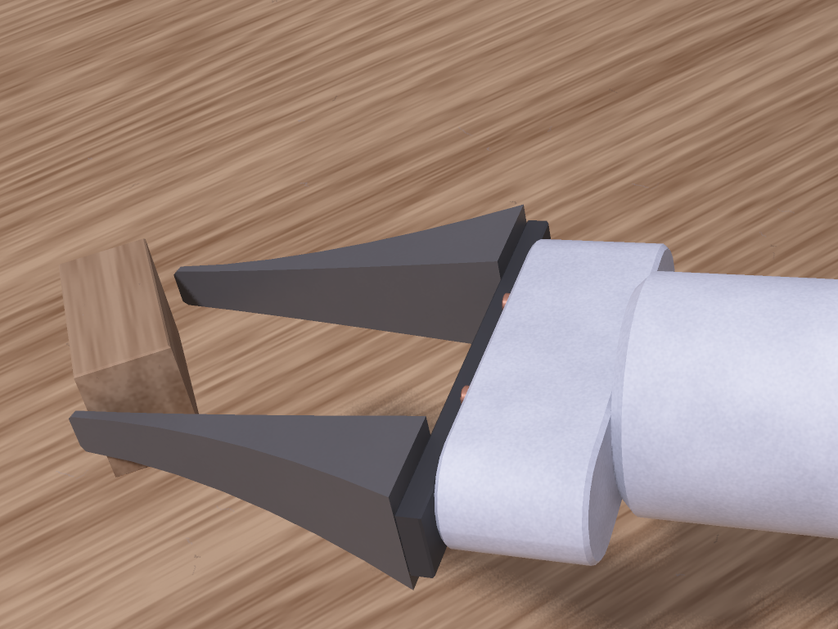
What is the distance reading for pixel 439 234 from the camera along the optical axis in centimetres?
37.0

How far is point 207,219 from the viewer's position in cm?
68.7

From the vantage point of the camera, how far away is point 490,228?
1.198 ft

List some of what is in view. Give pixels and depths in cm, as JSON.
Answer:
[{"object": "block", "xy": [123, 337], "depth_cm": 35.0}]

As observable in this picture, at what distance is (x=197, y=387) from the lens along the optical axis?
24.68 inches

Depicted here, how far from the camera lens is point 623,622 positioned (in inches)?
21.97

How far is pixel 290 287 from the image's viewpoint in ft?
1.247

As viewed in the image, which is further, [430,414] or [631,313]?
[430,414]

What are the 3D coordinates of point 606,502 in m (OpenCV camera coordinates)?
(0.040, 0.040, 0.304)

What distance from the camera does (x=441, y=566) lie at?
573 mm

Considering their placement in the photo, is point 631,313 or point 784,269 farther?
point 784,269

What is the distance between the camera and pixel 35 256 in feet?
2.208

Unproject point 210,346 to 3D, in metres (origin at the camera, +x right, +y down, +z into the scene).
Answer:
(-0.093, 0.014, 0.641)

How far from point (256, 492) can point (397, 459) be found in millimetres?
44

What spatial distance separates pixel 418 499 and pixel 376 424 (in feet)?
0.074

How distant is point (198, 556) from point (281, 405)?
0.079 m

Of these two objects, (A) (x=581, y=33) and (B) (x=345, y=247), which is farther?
(A) (x=581, y=33)
